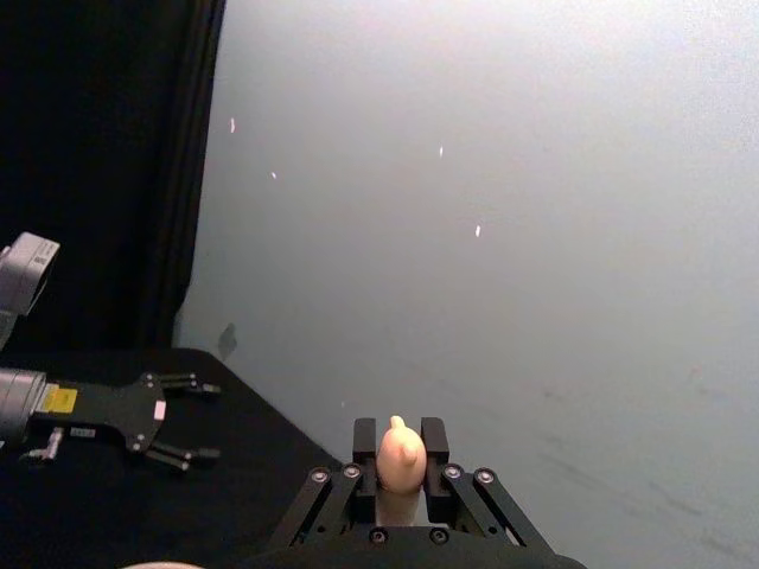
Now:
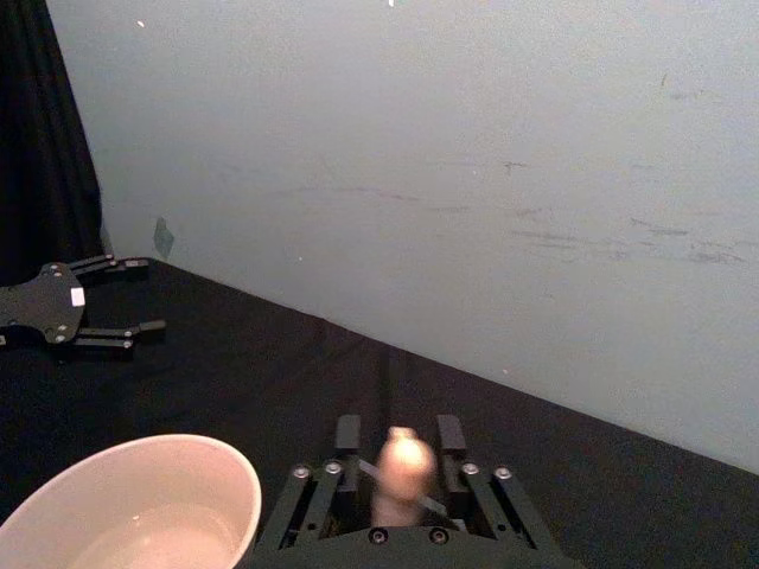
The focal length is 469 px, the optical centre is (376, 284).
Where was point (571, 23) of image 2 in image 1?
[620, 301]
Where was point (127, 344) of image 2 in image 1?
[184, 466]
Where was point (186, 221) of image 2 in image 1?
[254, 335]
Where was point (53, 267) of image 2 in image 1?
[149, 377]
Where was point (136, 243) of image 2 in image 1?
[204, 337]
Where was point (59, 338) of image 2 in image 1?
[136, 446]
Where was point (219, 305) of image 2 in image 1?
[259, 423]
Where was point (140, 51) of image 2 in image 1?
[266, 193]
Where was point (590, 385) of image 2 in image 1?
out of view
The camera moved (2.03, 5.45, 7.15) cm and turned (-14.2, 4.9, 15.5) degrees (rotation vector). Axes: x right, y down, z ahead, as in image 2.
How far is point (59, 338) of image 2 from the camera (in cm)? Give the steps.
Match in image 1: (136, 446)
Lens distortion: small
Without the rotation = (136, 446) rotated by (14.2, -4.9, -15.5) degrees = (139, 390)
Shift in x = 139 - 59 = 80 px
Pixels from centre = 139 - 376 = -237 px
Depth = (focal length * move right - pixels from centre * move ahead) / shift = (469 * 2.03 - (-237) * 7.15) / 80 = (952.07 - (-1694.55)) / 80 = 2646.62 / 80 = 33.1 cm
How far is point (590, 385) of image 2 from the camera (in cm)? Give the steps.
Match in image 1: out of view, so can't triangulate
Estimated depth ~ 43.0 cm
